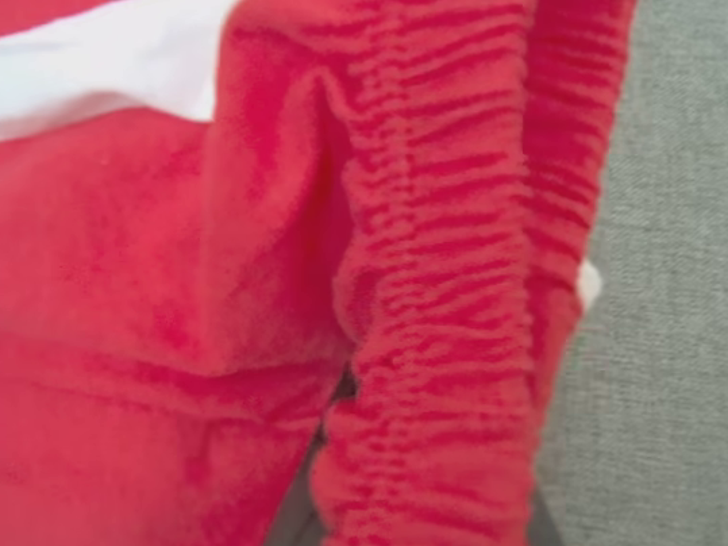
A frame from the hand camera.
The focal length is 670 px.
What's the range from the camera to pixel 648,254?
A. 43.5 cm B. 13.3 cm C. 24.1 cm
Answer:
B.
how far away is pixel 659,127 from the camera in this shot
A. 7.2 cm B. 28.3 cm C. 3.7 cm D. 14.3 cm
Answer:
D.
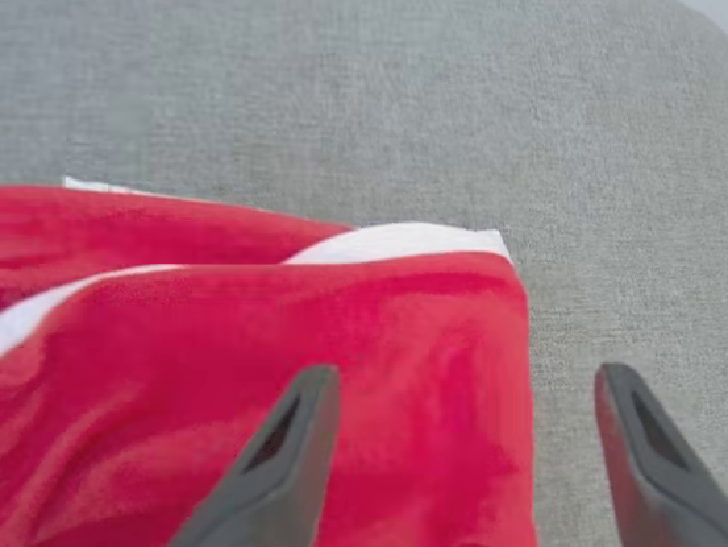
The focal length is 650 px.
What's the range from the camera to pixel 99,15?
A. 7.7 cm B. 25.6 cm C. 4.2 cm D. 14.0 cm
Answer:
B.
how far away is pixel 582,67 from the camera in this shot
A. 8.5 cm B. 4.7 cm C. 15.7 cm D. 28.9 cm
Answer:
D.
